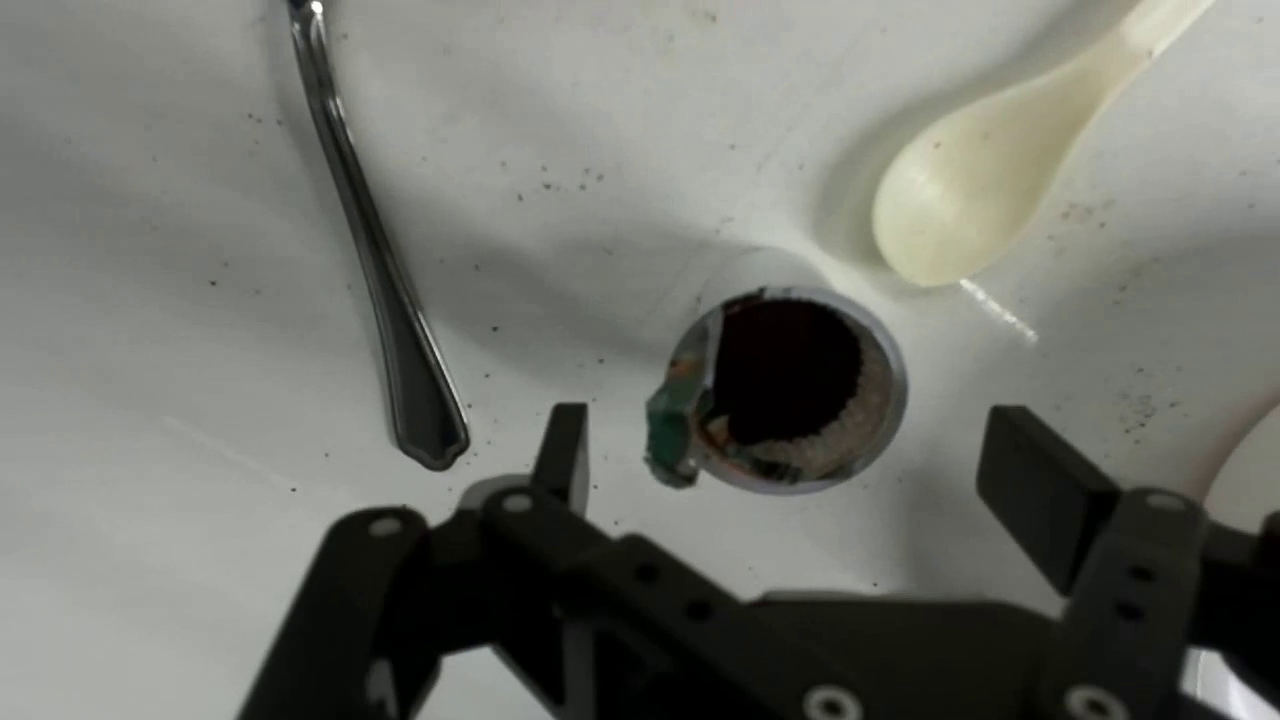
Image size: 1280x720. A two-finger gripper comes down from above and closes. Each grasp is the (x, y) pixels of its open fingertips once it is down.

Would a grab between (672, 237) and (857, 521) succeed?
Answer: Yes

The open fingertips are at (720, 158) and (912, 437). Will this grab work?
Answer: Yes

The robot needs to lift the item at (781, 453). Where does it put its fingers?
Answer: [[608, 422], [958, 350]]

